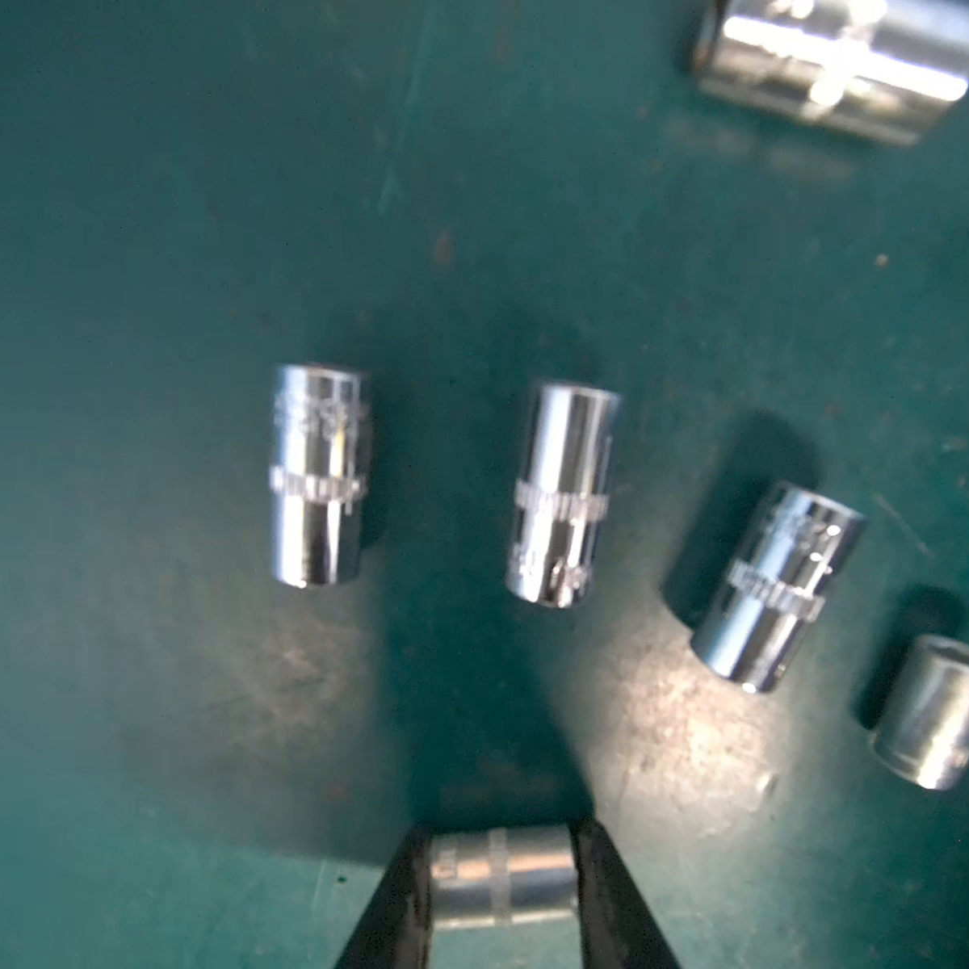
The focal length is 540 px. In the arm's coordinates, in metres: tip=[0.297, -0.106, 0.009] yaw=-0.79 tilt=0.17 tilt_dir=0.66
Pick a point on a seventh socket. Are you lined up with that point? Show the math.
Seventh socket: pixel (500, 882)
Where the gripper would land: (507, 814)
Offset right in the image ≈ -0.001 m
Offset up in the image ≈ -0.004 m
Image right, in the arm's axes = (cos(yaw), sin(yaw)) = (cos(-0.79), sin(-0.79)) = (0.704, -0.710)
Image up, in the arm's axes = (-sin(yaw), cos(yaw)) = (0.710, 0.704)
Move = offset right × image right + offset up × image up = -0.001 × (0.704, -0.710) + (-0.004) × (0.710, 0.704) = (-0.004, -0.002) m
Target = tip + move = (0.297, -0.106) + (-0.004, -0.002) = (0.293, -0.108) m
Length of the move = √((-0.004)² + (-0.002)²) = 0.004 m
Lined up (within 0.02 m)? 0.004 < 0.02, so yes
